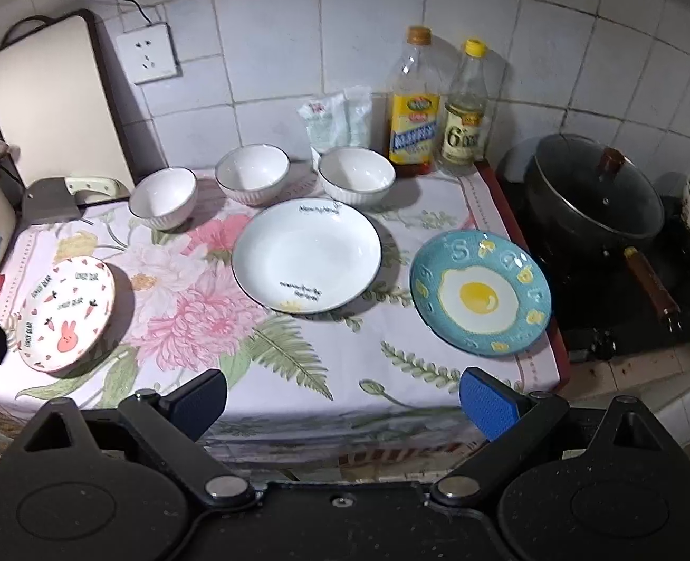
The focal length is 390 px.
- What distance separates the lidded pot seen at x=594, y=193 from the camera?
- 52.1 centimeters
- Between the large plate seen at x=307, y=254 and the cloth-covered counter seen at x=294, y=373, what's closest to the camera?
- the cloth-covered counter
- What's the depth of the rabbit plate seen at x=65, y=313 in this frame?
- 49.9 centimeters
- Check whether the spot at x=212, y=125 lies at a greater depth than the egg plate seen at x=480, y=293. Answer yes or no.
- yes
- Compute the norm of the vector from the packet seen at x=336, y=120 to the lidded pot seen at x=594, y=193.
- 43.1 centimeters
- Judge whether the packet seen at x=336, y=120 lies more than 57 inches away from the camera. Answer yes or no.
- no
